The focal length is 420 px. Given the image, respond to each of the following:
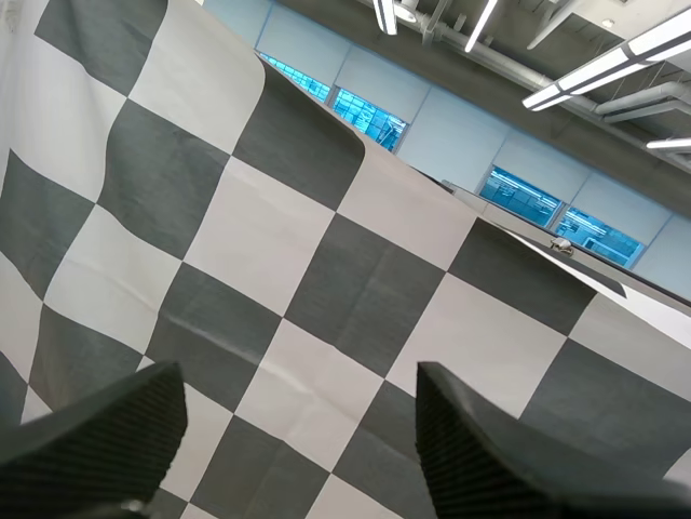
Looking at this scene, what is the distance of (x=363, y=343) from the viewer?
1.747 ft

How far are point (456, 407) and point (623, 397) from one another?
0.49 m

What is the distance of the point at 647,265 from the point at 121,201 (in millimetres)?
6057

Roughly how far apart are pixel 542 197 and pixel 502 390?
17.580 ft

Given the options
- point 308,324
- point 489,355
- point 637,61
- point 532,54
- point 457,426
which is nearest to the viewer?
point 457,426

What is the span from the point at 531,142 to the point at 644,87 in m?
1.23

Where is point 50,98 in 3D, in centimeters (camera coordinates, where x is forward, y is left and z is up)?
(56.0, 40.3, 22.3)

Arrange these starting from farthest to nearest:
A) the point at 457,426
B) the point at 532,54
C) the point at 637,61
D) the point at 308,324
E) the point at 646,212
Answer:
the point at 646,212 > the point at 532,54 > the point at 637,61 > the point at 308,324 > the point at 457,426

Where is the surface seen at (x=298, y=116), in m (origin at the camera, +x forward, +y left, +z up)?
(0.516, 0.061, 0.182)

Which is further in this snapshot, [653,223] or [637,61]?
[653,223]

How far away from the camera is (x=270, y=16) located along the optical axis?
5.01 metres

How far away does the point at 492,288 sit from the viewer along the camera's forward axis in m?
0.49

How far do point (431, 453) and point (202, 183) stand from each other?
52.0cm

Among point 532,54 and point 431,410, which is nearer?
point 431,410

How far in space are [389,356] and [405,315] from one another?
0.06 meters

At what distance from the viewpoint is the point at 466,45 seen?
4.32 metres

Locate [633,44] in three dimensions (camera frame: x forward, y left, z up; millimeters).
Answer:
(3098, -2130, 1636)

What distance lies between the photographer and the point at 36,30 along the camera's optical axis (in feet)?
1.80

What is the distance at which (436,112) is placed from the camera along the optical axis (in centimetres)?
518.3

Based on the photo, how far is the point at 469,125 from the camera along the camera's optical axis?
5159mm

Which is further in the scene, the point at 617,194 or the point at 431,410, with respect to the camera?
the point at 617,194

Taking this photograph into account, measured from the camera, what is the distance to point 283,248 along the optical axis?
54.2cm

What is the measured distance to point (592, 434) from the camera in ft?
1.55
